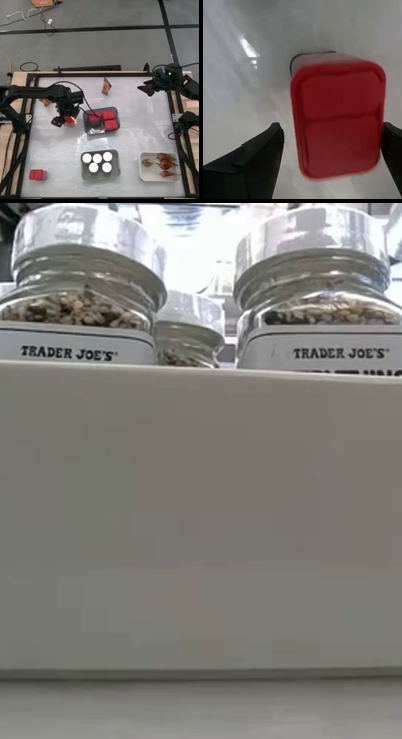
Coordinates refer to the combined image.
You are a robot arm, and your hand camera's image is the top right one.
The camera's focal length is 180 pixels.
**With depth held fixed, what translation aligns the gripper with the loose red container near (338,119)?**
right by 0.1 centimeters, then up by 1.8 centimeters

